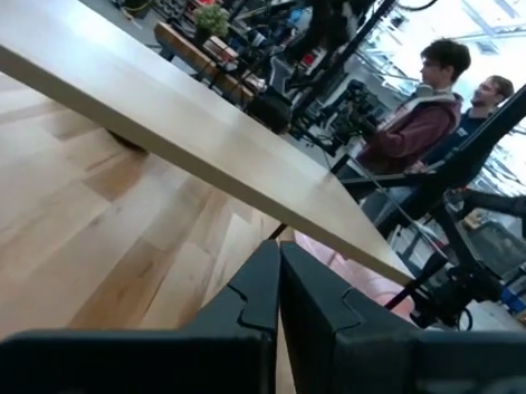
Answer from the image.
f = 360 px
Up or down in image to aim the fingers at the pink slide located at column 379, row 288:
down
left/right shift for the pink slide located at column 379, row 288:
right 15.6 centimetres
